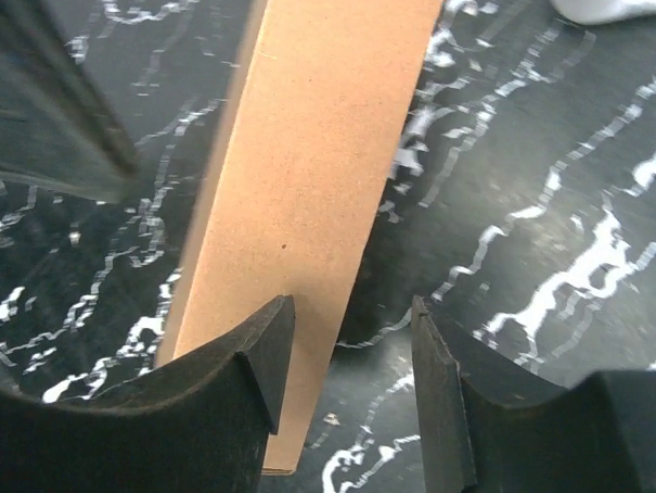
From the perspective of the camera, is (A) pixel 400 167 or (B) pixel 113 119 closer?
(B) pixel 113 119

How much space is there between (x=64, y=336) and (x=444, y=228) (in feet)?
0.777

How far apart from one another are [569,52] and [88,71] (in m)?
0.266

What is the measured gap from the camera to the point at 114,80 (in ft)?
0.936

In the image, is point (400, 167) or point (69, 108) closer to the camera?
point (69, 108)

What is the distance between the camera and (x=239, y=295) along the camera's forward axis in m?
0.154

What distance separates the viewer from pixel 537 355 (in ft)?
0.679

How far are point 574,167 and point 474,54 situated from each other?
2.77 inches

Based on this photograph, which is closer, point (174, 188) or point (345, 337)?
point (345, 337)

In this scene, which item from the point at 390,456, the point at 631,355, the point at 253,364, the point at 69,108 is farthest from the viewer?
the point at 390,456

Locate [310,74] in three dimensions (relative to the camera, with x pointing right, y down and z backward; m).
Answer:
(-0.005, -0.052, -0.144)

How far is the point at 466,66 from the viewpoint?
0.217m

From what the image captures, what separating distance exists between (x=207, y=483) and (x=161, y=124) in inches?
9.44

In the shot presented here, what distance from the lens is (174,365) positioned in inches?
3.61

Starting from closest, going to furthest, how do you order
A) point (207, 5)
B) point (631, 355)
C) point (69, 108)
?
point (69, 108), point (631, 355), point (207, 5)

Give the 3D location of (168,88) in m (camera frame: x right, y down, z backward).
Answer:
(-0.088, -0.088, -0.273)

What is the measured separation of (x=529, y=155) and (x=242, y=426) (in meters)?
0.177

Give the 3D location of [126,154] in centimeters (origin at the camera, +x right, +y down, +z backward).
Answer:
(-6.9, -3.2, -16.9)

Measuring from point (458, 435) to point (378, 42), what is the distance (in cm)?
12.0

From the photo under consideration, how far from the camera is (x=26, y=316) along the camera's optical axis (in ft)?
1.015

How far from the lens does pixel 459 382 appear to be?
7.6cm

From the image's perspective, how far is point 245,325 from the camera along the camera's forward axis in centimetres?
11.5

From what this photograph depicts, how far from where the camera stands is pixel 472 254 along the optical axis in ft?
0.711
